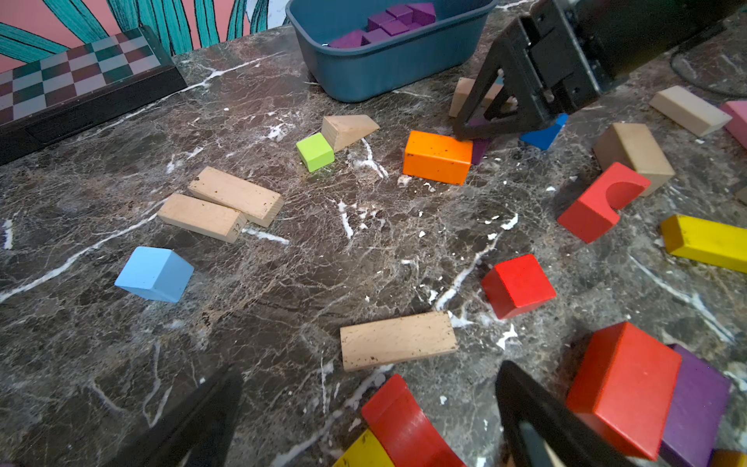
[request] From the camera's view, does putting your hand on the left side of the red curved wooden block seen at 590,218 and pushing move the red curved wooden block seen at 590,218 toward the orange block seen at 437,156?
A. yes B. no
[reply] B. no
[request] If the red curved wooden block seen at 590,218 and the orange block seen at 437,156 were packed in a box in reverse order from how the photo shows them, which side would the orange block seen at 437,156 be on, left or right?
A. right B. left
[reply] A. right
